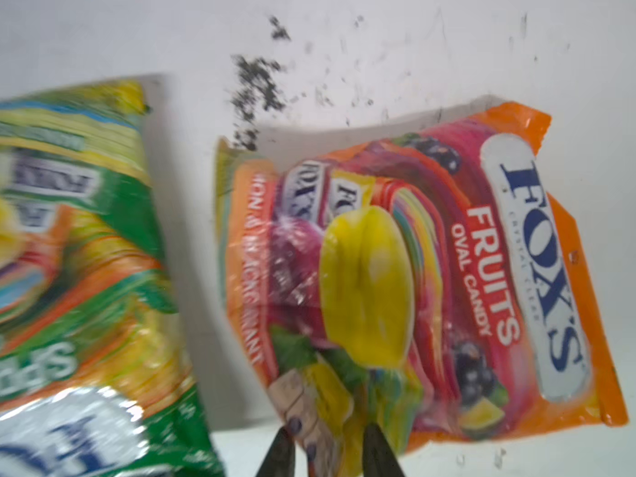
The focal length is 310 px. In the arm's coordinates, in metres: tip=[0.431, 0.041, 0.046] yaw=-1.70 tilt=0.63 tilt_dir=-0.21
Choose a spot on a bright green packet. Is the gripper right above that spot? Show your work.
Bright green packet: pixel (54, 440)
Spot straight below the gripper: (330, 440)
Error right in the image ≈ -0.088 m
Error up in the image ≈ -0.001 m
Image right, in the arm's axes = (cos(yaw), sin(yaw)) = (cos(-1.70), sin(-1.70)) = (-0.129, -0.992)
Image up, in the arm's axes = (-sin(yaw), cos(yaw)) = (0.992, -0.129)
Move = error right * image right + error up * image up = -0.088 * (-0.129, -0.992) + (-0.001) * (0.992, -0.129) = (0.010, 0.087) m
Target = tip + move = (0.431, 0.041) + (0.010, 0.087) = (0.441, 0.128) m
Distance to move = sqrt(0.010^2 + 0.087^2) = 0.088 m
Lined up (within 0.02 m)? 0.088 >= 0.02, so no
